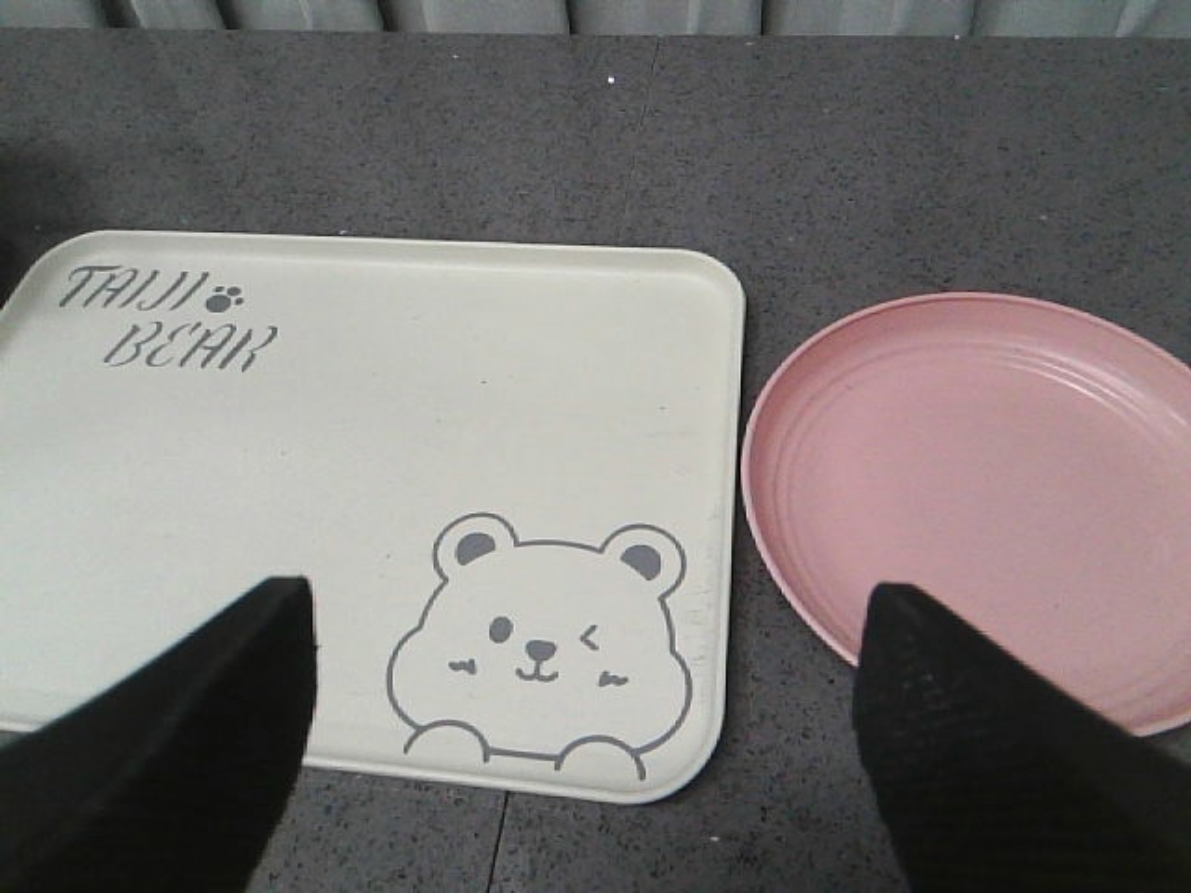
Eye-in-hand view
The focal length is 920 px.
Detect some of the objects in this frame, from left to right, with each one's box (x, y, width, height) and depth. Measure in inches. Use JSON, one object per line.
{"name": "white rectangular mat", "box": [0, 233, 744, 569], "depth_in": 16.1}
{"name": "pink plate", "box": [743, 292, 448, 443], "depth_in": 15.3}

